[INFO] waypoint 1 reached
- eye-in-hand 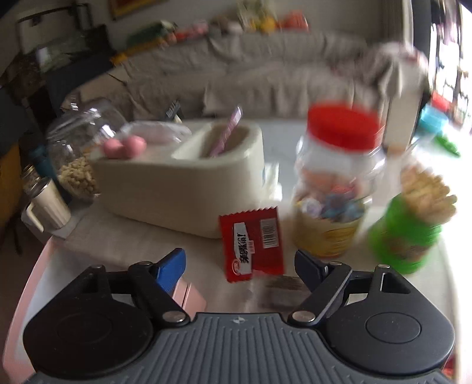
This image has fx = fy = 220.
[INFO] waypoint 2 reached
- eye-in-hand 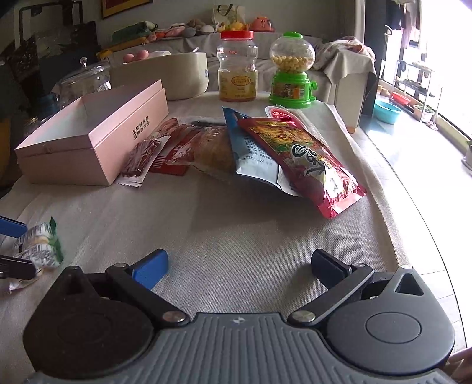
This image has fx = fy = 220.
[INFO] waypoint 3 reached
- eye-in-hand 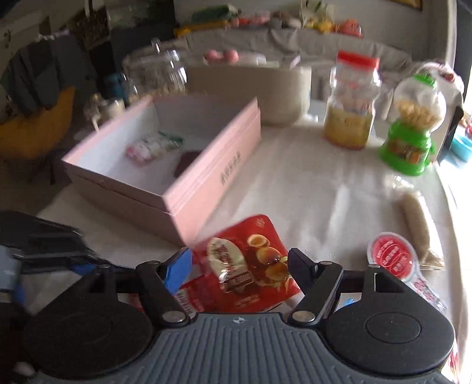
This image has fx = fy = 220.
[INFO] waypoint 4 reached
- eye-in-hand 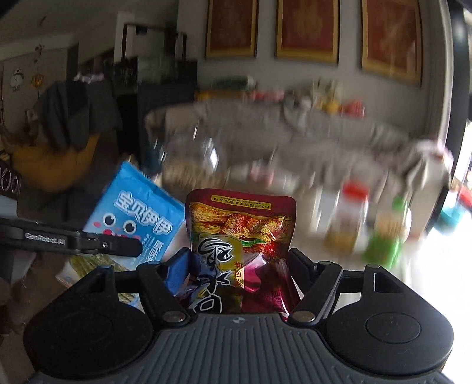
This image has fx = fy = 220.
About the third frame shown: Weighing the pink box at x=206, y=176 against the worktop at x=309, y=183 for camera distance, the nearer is the pink box.
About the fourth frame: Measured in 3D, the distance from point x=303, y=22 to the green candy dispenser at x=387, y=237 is 239.8 cm.
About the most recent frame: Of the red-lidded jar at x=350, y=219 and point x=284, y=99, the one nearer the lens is the red-lidded jar at x=350, y=219.
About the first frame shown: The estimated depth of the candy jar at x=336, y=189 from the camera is 18.3 cm.
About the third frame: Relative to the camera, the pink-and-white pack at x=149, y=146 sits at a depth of 30.6 cm.
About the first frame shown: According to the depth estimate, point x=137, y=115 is 136.0 cm from the camera.
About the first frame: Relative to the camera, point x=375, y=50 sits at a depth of 99.0 cm.
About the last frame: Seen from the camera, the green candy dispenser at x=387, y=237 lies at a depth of 39.8 cm.
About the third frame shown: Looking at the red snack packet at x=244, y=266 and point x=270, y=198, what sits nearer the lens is the red snack packet at x=244, y=266.
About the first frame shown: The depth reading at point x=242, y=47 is 147.7 cm.
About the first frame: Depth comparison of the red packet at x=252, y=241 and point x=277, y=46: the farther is point x=277, y=46.
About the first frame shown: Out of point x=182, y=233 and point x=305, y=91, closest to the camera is point x=182, y=233.
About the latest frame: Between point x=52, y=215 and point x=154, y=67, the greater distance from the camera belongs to point x=154, y=67.
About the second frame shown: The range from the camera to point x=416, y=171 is 118.9 cm.
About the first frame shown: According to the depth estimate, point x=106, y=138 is 49.8 cm from the camera.
